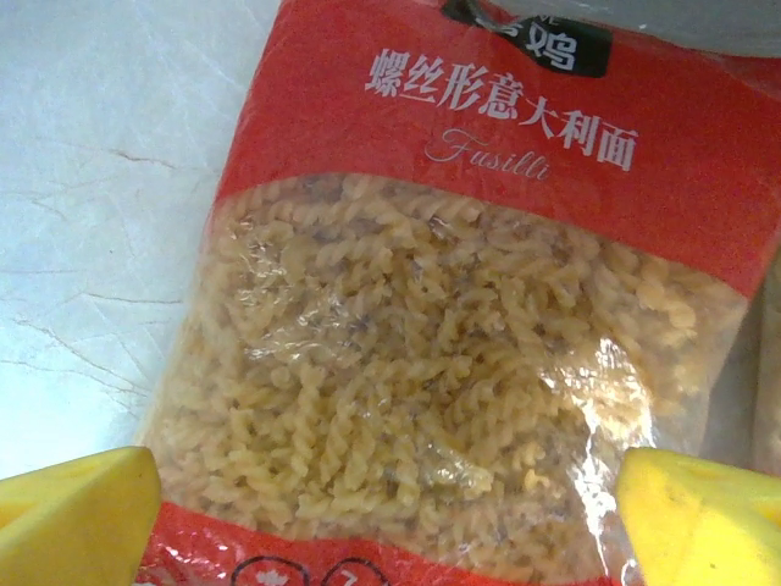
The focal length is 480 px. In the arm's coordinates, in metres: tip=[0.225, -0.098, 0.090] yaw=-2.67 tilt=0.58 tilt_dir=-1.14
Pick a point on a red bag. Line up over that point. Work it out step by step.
Red bag: at (464, 368)
Going straight down, the gripper lands at: (383, 438)
Gap right in the picture ≈ 0.023 m
Gap up in the picture ≈ 0.020 m
Picture right, in the arm's axes = (cos(yaw), sin(yaw)) = (cos(-2.67), sin(-2.67)) = (-0.891, -0.454)
Picture up, in the arm's axes = (-sin(yaw), cos(yaw)) = (0.454, -0.891)
Move = gap right × picture right + gap up × picture up = 0.023 × (-0.891, -0.454) + 0.020 × (0.454, -0.891) = (-0.011, -0.028) m
New position = tip + move = (0.225, -0.098) + (-0.011, -0.028) = (0.214, -0.126) m
Length of the move = √((-0.011)² + (-0.028)²) = 0.030 m
Lined up to begin with (within 0.02 m)? 0.030 ≥ 0.02, so no
